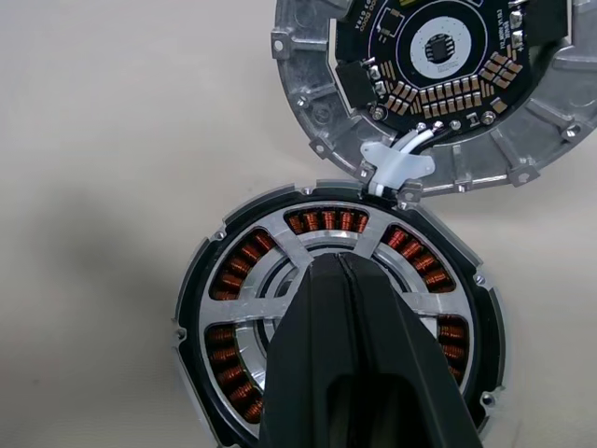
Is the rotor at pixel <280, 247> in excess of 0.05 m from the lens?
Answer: Yes.
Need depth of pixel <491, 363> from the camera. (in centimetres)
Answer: Maybe 10.0 cm.
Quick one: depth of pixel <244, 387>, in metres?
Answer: 0.101 m, roughly.
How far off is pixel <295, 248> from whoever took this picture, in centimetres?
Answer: 12.1 cm, roughly.
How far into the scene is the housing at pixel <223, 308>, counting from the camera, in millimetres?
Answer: Somewhere near 109 mm.
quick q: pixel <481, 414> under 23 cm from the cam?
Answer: Yes.
